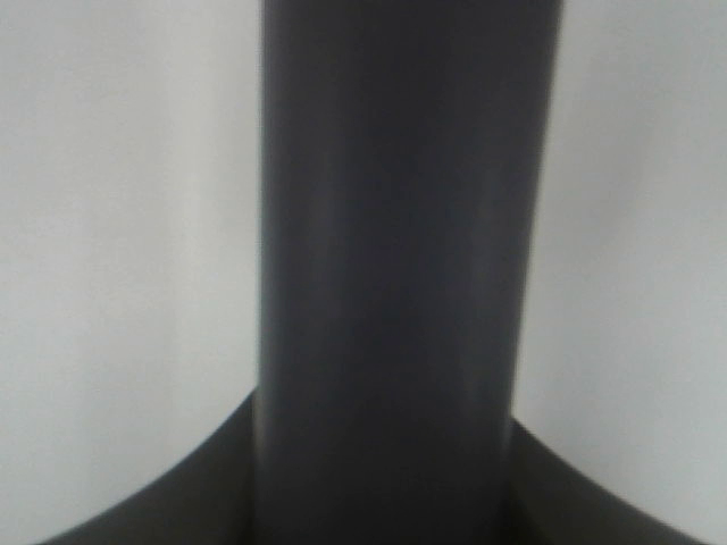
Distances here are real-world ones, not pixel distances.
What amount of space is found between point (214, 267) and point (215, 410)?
0.069 metres

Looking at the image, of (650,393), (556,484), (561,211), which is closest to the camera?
(556,484)

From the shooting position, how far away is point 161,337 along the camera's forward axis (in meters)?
0.246

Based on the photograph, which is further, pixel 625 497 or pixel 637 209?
pixel 625 497

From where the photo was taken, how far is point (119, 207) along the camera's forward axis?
0.743 feet

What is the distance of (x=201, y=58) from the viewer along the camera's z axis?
215 mm

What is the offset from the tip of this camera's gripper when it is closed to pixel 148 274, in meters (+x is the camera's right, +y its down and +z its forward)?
(-0.089, -0.022, 0.116)

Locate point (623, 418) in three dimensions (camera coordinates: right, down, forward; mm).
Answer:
(137, 88, 304)

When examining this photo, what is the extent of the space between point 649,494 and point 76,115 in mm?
347

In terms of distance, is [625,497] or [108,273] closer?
[108,273]

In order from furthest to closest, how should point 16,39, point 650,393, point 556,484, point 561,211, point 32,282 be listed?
point 650,393
point 561,211
point 32,282
point 16,39
point 556,484

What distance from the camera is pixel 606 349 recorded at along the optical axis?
0.944ft

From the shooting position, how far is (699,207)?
0.888 feet

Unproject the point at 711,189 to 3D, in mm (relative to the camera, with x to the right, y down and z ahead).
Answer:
(163, -30, 269)

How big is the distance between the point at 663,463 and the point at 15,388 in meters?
0.329

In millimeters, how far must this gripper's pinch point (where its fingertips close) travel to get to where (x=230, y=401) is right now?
158

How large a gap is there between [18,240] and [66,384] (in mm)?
65

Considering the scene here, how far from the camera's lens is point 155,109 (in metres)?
0.218

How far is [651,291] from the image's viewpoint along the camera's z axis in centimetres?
28.1

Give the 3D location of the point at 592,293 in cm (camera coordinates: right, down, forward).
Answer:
(11.0, 2.0, 27.6)

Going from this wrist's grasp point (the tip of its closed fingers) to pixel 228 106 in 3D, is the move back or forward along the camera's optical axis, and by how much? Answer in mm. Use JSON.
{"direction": "forward", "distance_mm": 102}

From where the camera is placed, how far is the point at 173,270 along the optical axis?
23.8 centimetres

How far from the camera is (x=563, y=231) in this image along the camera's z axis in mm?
262

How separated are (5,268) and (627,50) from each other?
26.9cm

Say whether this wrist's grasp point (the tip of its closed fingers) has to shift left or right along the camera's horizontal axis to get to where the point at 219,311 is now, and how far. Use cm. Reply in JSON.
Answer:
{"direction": "left", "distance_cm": 6.3}

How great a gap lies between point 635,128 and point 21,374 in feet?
0.932

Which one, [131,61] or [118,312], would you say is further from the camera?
[118,312]
